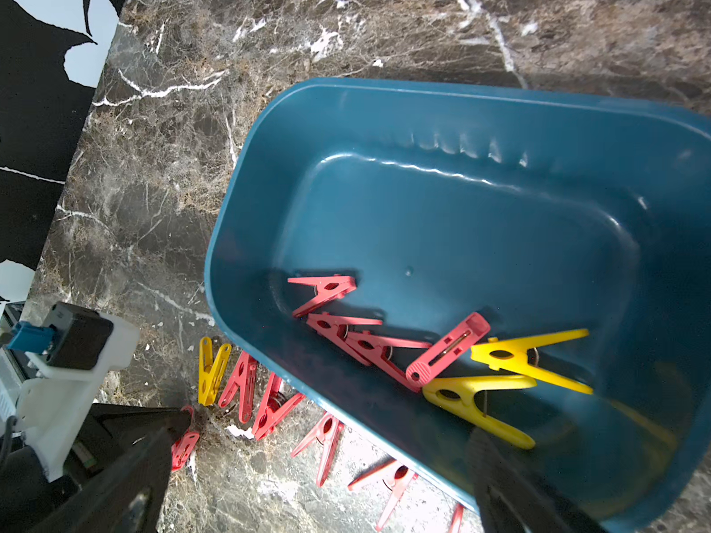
If the gripper pushed the yellow clothespin at column 449, row 393 sideways away from itself, which way would the yellow clothespin at column 449, row 393 slide, right or left, from the camera's view?
right

From the wrist camera's view, which side of the yellow peg at column 212, row 367 faces away from the gripper: right or left?
left

If x runs from the photo's left edge rightward, is the yellow peg at column 212, row 367's x minus the yellow clothespin at column 449, row 393's x positive?
no

To make 'the yellow peg at column 212, row 367 is ___ the camera than the yellow clothespin at column 449, row 393' false, which would you put in the blank, closer to or farther from?
closer to

